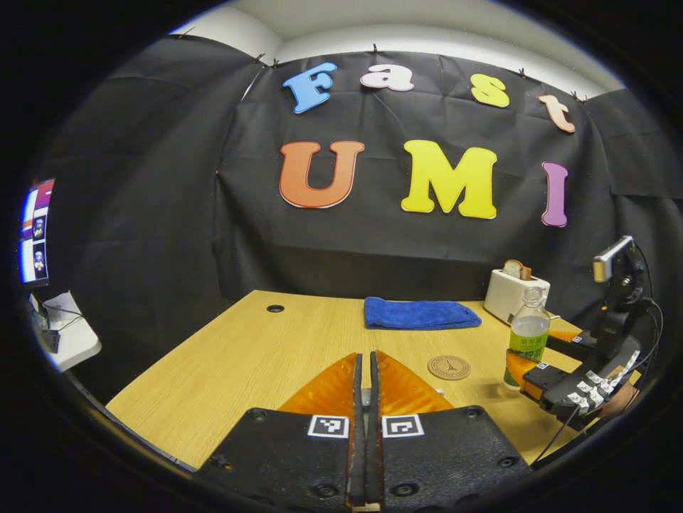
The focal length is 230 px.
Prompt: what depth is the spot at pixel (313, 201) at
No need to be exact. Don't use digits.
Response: Seventy-five centimetres.

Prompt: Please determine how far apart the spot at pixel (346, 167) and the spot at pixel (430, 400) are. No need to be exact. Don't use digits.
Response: Seventy-eight centimetres.

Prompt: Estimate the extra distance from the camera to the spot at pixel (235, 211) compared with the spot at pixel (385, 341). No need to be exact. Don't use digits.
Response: Thirty centimetres.

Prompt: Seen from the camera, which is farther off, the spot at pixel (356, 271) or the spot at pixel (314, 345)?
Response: The spot at pixel (356, 271).

